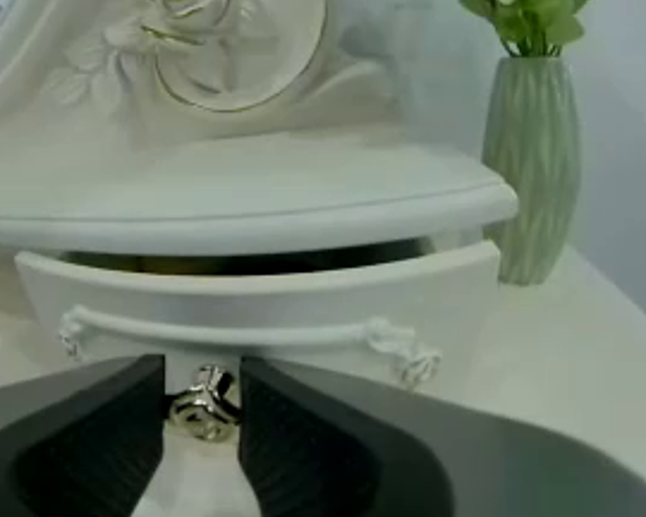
what is distance of the cream curved-front drawer at (252, 295) to the camera
Use cm.
That's 10.4 cm.
How far does the small shiny metal knob at (202, 408) lie from the point of view of this shot, in cm?
It's about 10.4 cm away.
What's the depth of the point at (53, 420) in this frame, in cm?
6.1 cm.
Quick one: the point at (230, 429) or the point at (185, 58), which is farther out from the camera?
My answer is the point at (185, 58).
